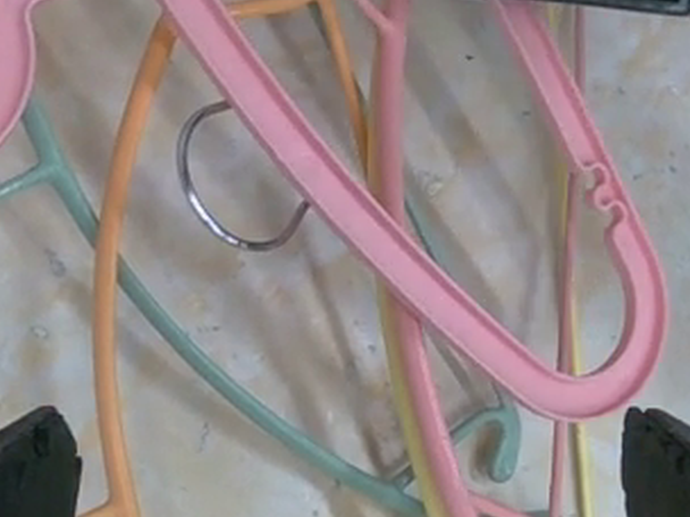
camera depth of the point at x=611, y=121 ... 44.8 centimeters
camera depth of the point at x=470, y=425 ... 38.5 centimeters
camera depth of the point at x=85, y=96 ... 37.1 centimeters
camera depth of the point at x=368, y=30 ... 41.6 centimeters
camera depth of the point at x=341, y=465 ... 35.8 centimeters
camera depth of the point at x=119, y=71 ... 37.7 centimeters
